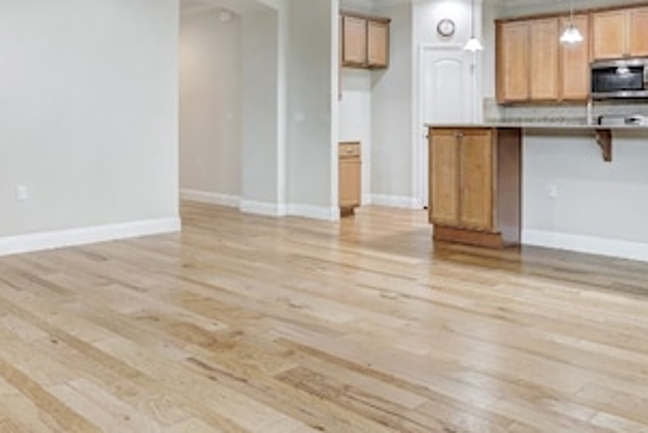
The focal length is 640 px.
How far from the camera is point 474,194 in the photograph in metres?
5.67

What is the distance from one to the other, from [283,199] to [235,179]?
1.13m

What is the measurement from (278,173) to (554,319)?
4.30 metres

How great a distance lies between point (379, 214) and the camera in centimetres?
779

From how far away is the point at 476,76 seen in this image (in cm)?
800

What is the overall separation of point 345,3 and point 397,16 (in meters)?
0.72

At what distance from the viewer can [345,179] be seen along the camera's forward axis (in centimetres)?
744

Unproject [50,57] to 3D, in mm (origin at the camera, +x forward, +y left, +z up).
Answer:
(5266, 2365, 1378)

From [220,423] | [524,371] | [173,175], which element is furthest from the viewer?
[173,175]

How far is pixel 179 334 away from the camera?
3310 mm

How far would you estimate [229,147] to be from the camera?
8378mm

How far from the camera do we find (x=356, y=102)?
8.44m

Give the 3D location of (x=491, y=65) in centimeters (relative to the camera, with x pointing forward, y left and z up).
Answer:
(821, -216, 197)

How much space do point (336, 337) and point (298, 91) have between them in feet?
14.7

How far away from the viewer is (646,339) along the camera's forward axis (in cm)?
340

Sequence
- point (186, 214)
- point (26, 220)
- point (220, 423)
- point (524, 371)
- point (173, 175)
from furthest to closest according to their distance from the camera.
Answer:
point (186, 214) → point (173, 175) → point (26, 220) → point (524, 371) → point (220, 423)

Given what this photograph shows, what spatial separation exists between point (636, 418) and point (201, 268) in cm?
308

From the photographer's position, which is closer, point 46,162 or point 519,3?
point 46,162

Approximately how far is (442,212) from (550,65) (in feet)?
10.3

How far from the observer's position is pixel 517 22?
313 inches

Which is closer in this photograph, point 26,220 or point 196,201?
point 26,220

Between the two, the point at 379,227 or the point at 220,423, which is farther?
the point at 379,227

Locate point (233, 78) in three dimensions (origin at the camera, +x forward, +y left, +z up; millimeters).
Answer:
(8216, 1202, 1833)
